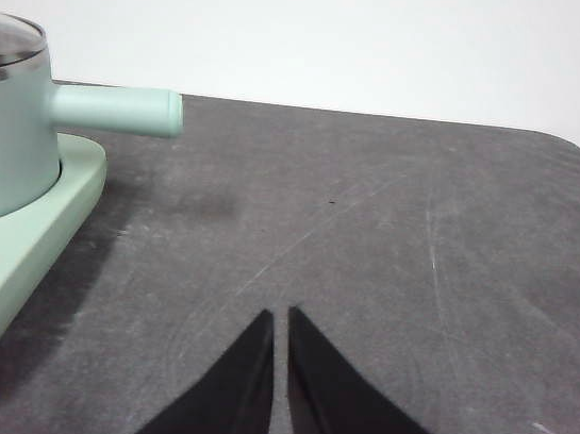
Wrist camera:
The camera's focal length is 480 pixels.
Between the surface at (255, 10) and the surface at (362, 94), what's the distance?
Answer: The surface at (255, 10) and the surface at (362, 94) are 195 mm apart.
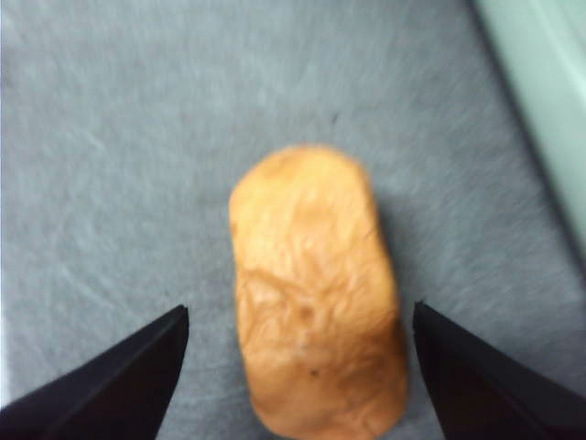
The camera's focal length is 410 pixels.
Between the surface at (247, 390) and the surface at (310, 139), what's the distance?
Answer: The surface at (247, 390) and the surface at (310, 139) are 102 mm apart.
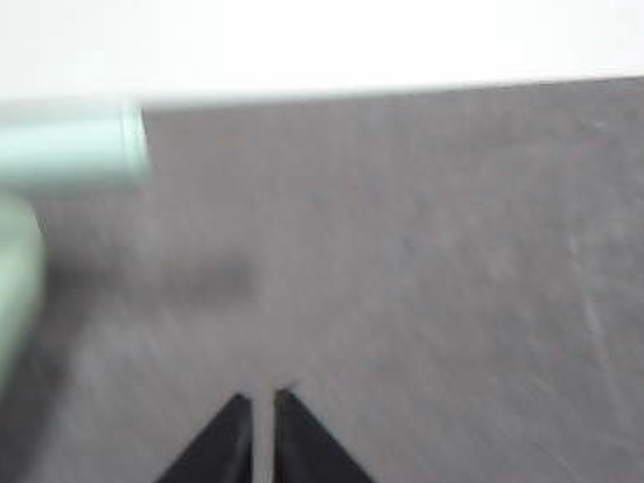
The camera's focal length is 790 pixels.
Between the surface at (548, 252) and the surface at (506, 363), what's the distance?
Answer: The surface at (548, 252) and the surface at (506, 363) are 112 mm apart.
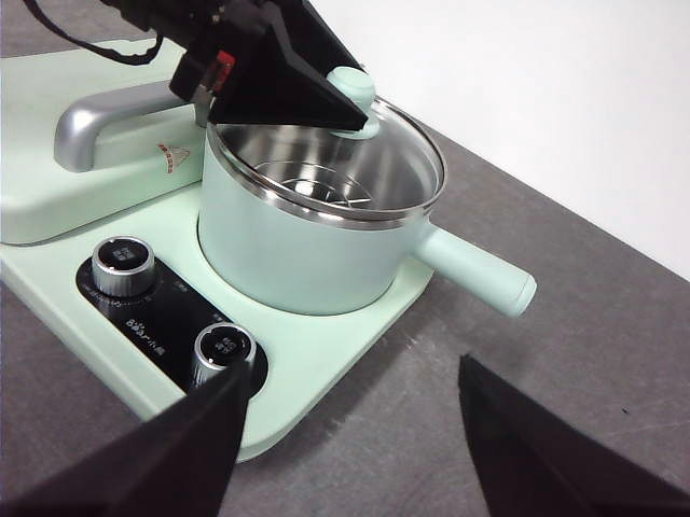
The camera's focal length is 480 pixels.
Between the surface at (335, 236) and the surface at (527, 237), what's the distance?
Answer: The surface at (335, 236) and the surface at (527, 237) are 383 mm apart.
